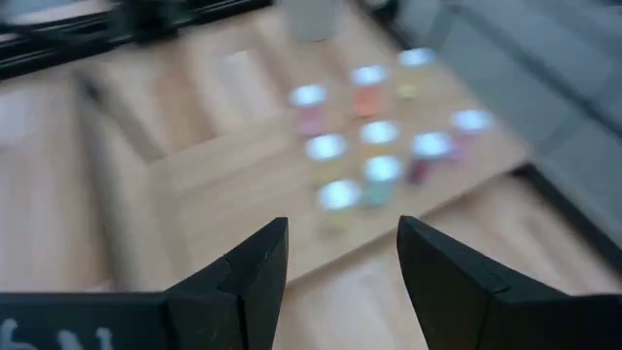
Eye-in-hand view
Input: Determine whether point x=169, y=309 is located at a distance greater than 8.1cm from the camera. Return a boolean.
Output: false
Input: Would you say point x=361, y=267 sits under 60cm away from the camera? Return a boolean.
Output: true
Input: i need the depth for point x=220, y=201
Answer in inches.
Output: The depth is 13.3in.
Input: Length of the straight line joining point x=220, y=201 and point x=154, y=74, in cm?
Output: They're about 29.9cm apart.
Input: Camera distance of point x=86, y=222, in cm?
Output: Around 36.9cm.
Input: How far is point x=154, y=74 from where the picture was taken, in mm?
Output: Close to 503mm.
